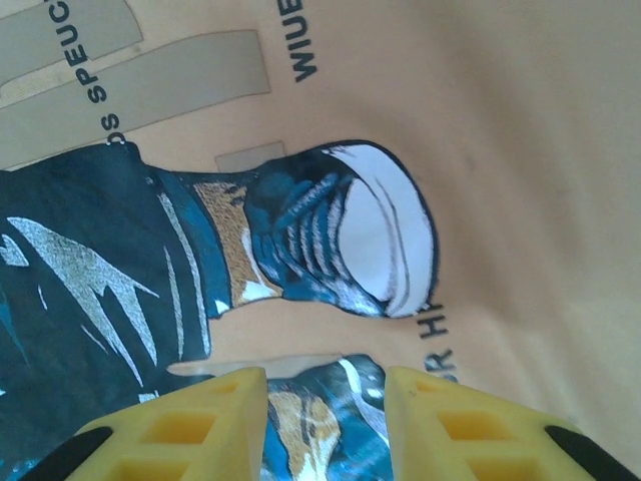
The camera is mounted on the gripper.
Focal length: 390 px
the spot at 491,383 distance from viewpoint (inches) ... 4.5
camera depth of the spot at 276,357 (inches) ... 4.9
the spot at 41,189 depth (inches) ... 4.9
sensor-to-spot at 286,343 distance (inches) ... 4.8
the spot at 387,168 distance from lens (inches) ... 4.1
